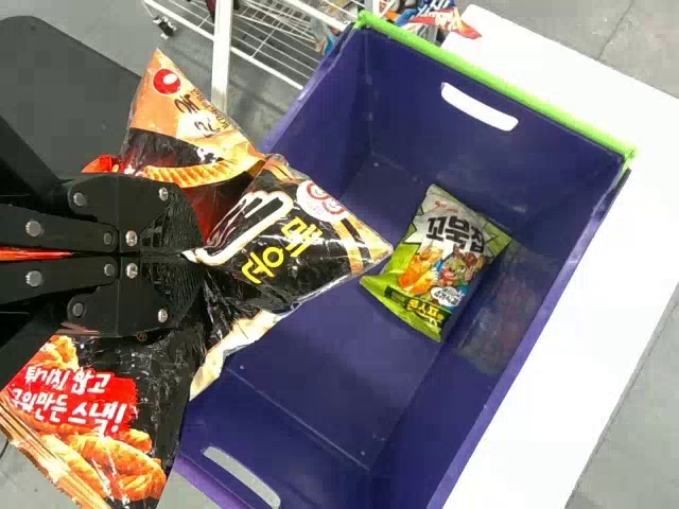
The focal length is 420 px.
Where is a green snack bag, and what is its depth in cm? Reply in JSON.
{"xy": [428, 281], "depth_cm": 39.6}
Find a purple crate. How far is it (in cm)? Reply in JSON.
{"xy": [333, 402], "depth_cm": 39.6}
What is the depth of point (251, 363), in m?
0.406
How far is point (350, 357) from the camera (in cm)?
40.4
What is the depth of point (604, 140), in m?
0.255
